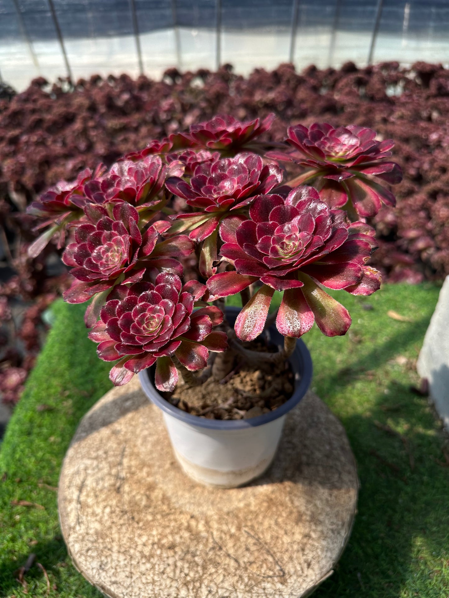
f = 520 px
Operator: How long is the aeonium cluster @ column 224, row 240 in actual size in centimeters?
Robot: Around 25.1 cm
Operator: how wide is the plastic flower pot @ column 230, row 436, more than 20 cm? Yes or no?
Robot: No
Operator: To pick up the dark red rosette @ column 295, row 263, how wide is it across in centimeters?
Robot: Around 11.3 cm
